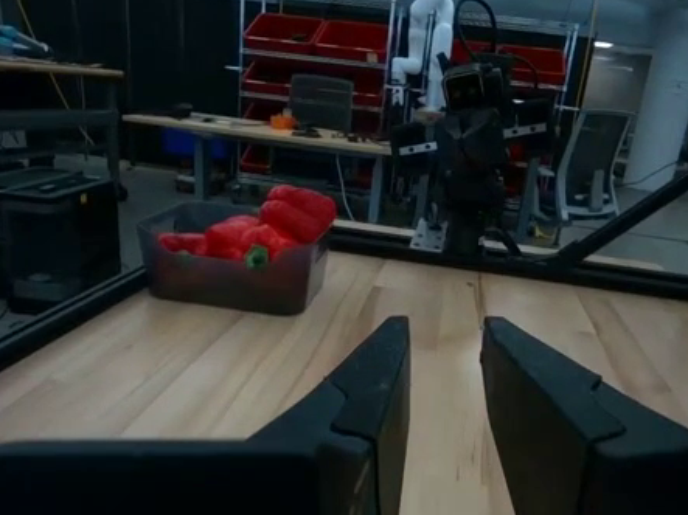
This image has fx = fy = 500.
I need the actual distance from the surface at (59,196) to the surface at (393,73), not the on-screen one. (in cm)
Answer: 161cm
From this vantage point, how far off is the surface at (59,196)? (in cm)
Answer: 217cm
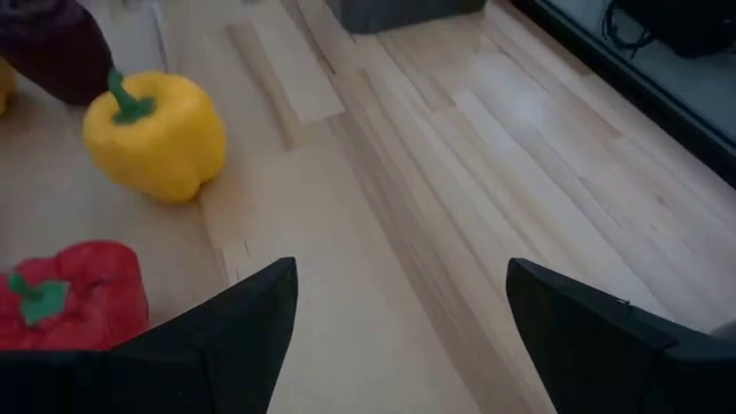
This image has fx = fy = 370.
I need the actual distance from the surface at (87,342) to the surface at (561,107), not the on-screen one. (in cm)
Answer: 38cm
From this vantage point, how far off is the surface at (56,344)? (in cm)
Answer: 15cm
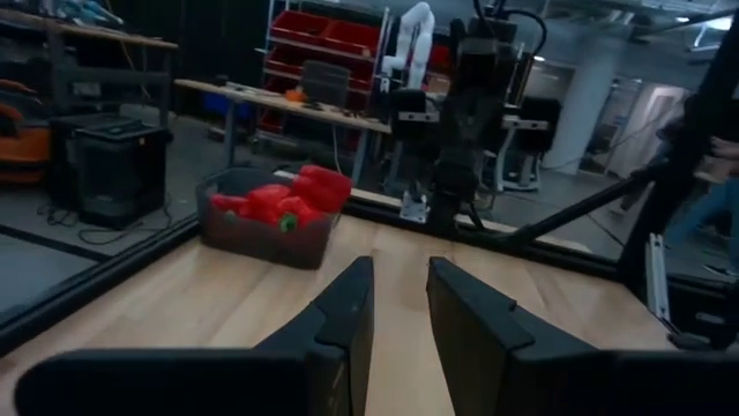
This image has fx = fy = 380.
I need the actual distance from the surface at (170,179) to the surface at (44,168), not the on-screen one. (in cm)
Answer: 72cm
From this vantage point, how far off is the surface at (508,207)? (in cm)
Answer: 321cm
